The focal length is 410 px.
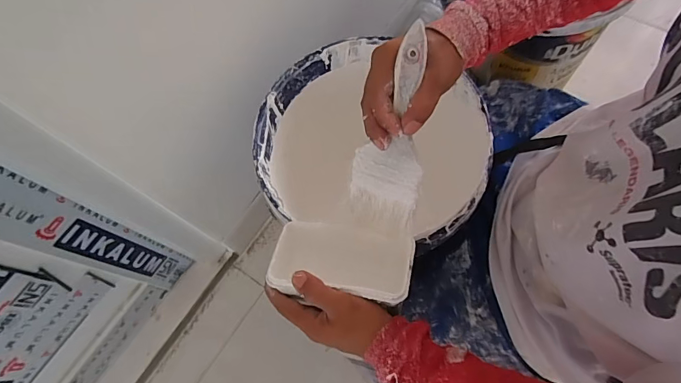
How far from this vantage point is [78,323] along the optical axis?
65.7 cm

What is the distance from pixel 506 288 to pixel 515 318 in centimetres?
3.5

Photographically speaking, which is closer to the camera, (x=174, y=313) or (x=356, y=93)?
(x=356, y=93)

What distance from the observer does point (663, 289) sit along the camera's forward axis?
0.253 meters

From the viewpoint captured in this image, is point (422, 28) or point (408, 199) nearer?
point (422, 28)

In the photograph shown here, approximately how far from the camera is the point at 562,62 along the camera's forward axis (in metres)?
0.688

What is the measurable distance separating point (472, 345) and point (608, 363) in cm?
17.0

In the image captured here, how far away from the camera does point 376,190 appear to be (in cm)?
42.7

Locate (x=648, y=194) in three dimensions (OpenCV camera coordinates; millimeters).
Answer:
(214, 2, 277)

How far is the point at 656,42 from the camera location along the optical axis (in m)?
0.882

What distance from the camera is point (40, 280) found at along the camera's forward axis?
0.560 metres

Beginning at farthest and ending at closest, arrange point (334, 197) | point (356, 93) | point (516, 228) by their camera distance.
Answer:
1. point (334, 197)
2. point (356, 93)
3. point (516, 228)

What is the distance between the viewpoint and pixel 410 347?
0.382 metres

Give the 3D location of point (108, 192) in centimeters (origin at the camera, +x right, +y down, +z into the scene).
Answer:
(-28.0, 0.1, 50.6)

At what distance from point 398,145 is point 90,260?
486 millimetres

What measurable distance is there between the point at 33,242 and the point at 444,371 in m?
0.499

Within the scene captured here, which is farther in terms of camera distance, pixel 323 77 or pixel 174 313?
pixel 174 313

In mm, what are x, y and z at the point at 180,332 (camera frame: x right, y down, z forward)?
(-311, 273, 808)

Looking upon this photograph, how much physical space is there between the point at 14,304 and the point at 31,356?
0.393 ft

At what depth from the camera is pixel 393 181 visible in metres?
0.415

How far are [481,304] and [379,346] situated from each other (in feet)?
0.640

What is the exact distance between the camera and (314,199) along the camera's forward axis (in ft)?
2.421

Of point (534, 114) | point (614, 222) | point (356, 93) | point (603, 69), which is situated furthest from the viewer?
point (603, 69)
